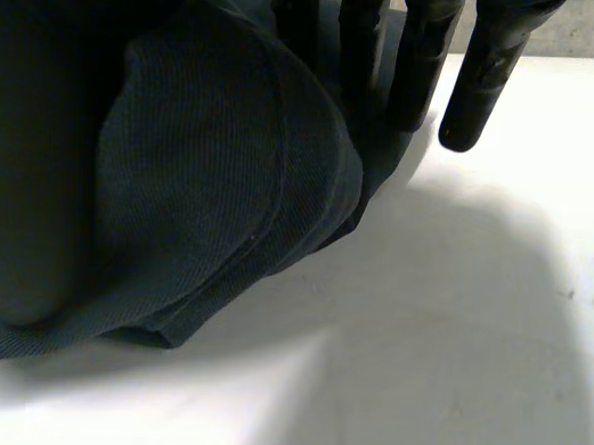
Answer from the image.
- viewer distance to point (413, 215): 0.169 meters
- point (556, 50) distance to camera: 0.542 meters
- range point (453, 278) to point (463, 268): 0.007 meters
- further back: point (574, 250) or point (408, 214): point (408, 214)
